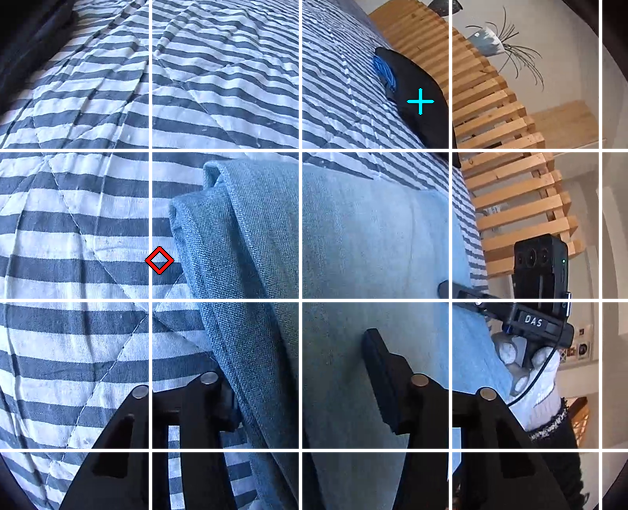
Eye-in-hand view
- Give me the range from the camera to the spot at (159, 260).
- 86 millimeters
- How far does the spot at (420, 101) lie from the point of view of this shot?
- 315 millimeters
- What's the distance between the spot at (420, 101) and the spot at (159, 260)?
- 418 millimeters
